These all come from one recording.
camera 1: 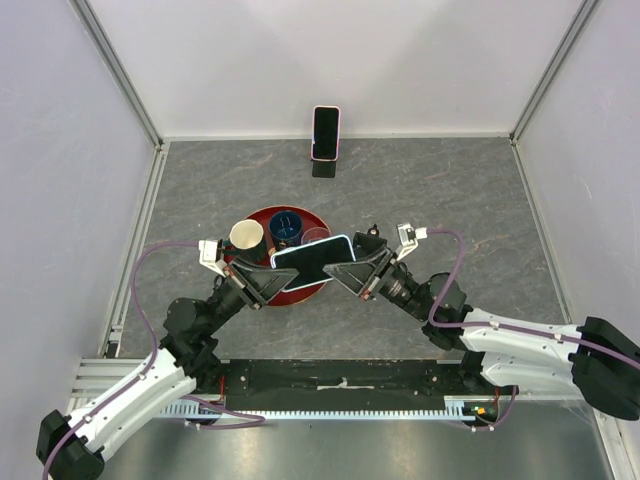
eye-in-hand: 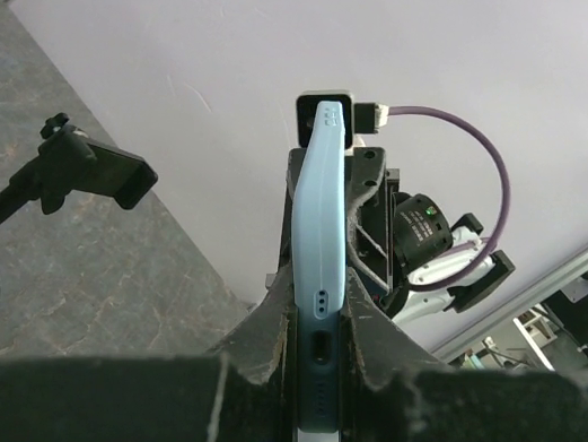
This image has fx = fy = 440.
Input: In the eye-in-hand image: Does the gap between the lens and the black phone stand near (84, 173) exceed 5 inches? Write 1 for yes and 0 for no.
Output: 1
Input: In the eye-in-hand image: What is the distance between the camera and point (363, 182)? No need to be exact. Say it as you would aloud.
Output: Eleven inches.
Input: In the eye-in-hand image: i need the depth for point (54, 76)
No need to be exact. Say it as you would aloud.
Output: Thirty inches.
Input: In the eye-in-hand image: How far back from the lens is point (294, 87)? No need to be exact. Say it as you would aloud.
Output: Thirty-two inches.
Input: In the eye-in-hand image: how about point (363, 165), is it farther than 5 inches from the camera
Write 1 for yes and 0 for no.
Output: 1
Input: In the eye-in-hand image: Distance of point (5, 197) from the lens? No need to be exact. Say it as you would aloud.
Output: Twelve inches.
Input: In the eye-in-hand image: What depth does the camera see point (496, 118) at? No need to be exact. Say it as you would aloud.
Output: Thirty inches.
